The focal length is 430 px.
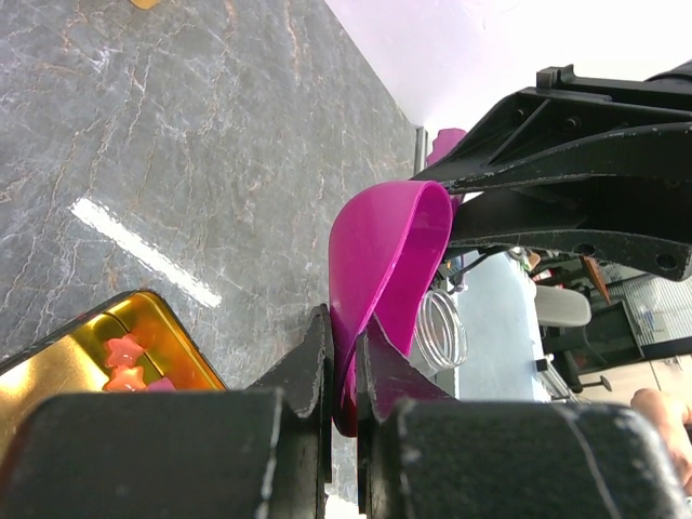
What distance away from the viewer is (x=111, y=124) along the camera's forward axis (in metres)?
0.296

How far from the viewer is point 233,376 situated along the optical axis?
1.010 ft

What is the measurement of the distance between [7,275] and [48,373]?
56 mm

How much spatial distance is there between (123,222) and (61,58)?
0.118 m

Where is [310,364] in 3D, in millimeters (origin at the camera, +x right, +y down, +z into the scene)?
(-9, 22, 91)

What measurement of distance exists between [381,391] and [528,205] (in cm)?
17.5

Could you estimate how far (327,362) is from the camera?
9.5 centimetres

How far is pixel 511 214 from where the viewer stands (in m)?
0.216

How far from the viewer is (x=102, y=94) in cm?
29.7

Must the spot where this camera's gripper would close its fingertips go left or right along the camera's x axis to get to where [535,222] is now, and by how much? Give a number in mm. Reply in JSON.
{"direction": "right", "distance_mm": 92}

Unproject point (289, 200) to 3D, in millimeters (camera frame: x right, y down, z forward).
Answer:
(-64, -62, 432)

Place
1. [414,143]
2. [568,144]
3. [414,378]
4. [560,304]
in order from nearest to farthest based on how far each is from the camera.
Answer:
[414,378] < [568,144] < [414,143] < [560,304]

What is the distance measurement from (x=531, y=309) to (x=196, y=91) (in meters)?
0.983

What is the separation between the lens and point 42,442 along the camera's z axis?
32 millimetres

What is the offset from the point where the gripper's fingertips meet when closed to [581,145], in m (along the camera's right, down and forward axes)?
(0.096, -0.066, 0.024)

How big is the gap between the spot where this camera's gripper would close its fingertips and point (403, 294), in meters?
0.047

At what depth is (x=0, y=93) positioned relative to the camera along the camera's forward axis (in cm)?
24.4

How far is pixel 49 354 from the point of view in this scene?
0.711 ft

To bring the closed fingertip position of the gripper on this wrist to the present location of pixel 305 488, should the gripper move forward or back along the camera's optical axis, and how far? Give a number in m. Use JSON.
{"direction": "back", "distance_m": 0.094}

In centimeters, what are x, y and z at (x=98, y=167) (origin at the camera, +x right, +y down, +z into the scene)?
(-16.8, -6.2, 27.8)

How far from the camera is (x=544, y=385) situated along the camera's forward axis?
37.94 inches

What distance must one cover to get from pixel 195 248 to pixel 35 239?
4.06 inches

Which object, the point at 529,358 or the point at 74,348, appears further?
the point at 529,358

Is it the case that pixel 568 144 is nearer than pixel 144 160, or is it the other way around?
pixel 568 144

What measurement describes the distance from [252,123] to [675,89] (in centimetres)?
34.9

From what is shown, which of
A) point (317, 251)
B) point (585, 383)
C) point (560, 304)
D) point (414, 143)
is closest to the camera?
point (317, 251)

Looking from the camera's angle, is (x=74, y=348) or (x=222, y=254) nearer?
(x=74, y=348)
